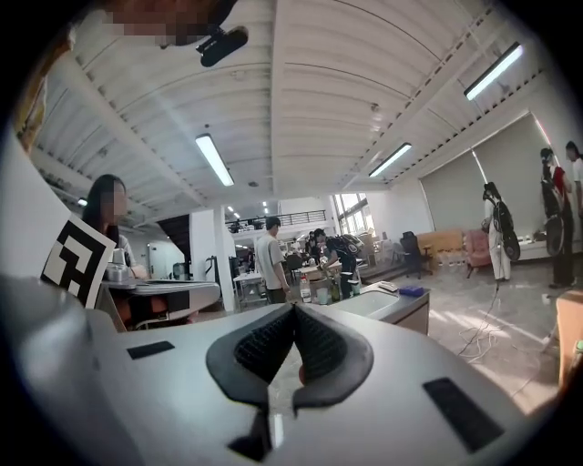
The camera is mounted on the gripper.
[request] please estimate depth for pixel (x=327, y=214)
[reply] Close to 568.9 centimeters.
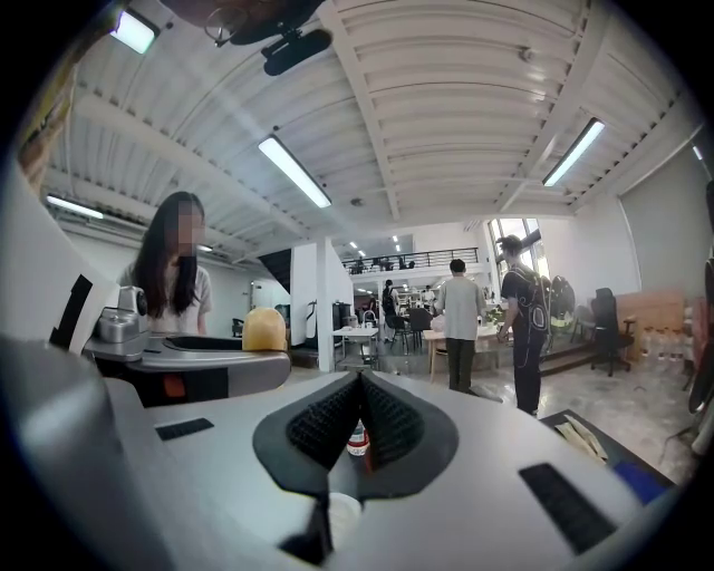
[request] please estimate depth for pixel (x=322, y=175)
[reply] Close to 228.1 centimeters.
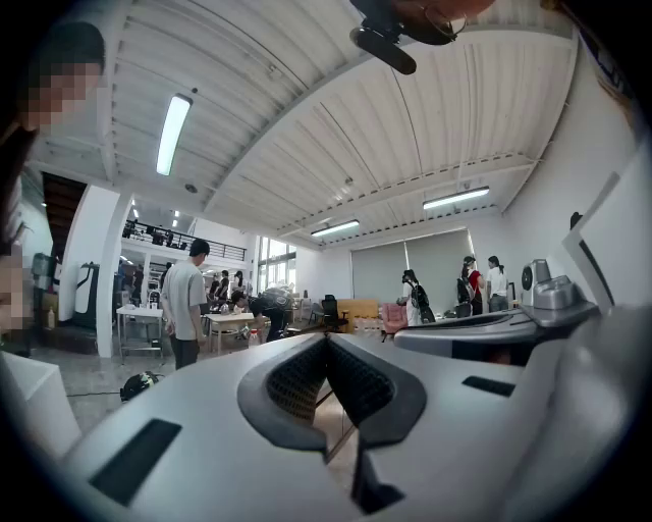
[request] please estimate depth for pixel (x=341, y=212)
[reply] Close to 329.7 centimeters.
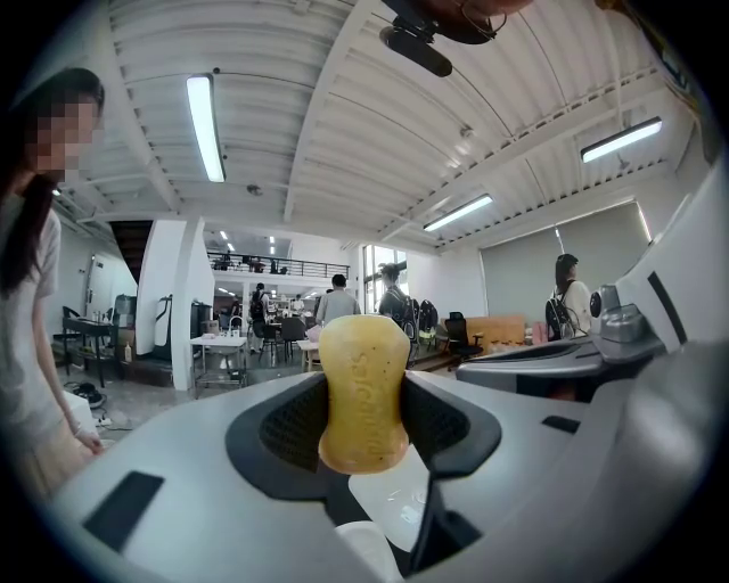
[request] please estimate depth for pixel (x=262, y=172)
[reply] Close to 196.2 centimeters.
